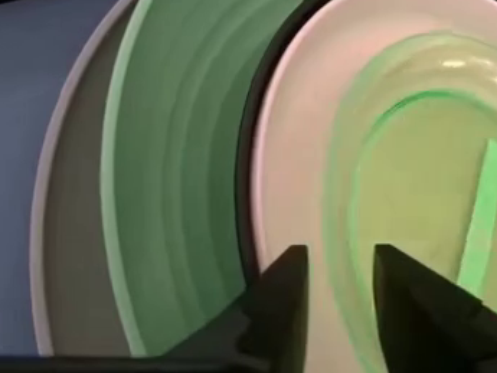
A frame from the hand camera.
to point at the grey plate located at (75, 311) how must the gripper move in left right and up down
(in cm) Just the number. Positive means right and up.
(-6.4, -1.4)
